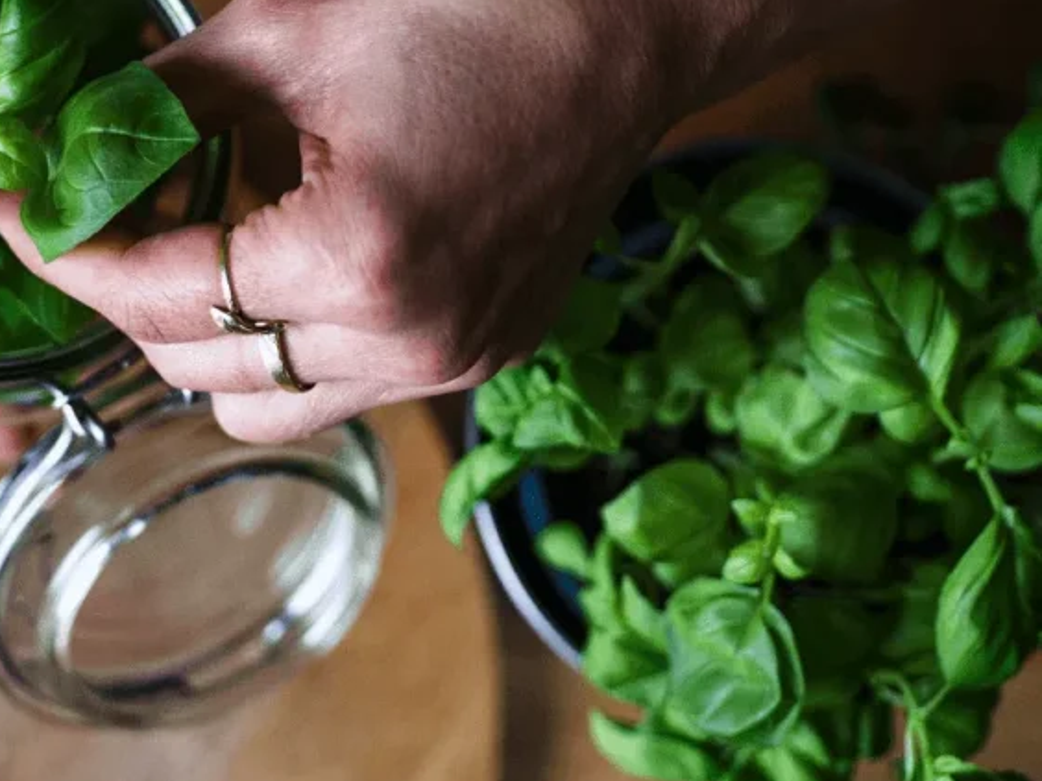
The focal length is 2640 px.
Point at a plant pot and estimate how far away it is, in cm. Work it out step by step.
Location: (581, 486)
Edge pixels: (501, 588), (811, 152)
Apparent size = √((811 - 501)² + (588 - 152)²) = 535 px
Physical size ≈ 12.0 cm
Depth = focal length · physical size / apparent size = 2640 · 12.0 / 535 = 59.2 cm
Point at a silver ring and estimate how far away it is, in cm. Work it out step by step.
Location: (230, 303)
Edge pixels: (220, 228), (241, 333)
Apparent size = √((241 - 220)² + (333 - 228)²) = 107 px
Physical size ≈ 1.9 cm
Depth = focal length · physical size / apparent size = 2640 · 1.9 / 107 = 46.9 cm
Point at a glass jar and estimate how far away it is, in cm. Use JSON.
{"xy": [117, 445], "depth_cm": 53.8}
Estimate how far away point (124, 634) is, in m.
0.615
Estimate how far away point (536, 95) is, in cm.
48.5
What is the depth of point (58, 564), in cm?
56.4
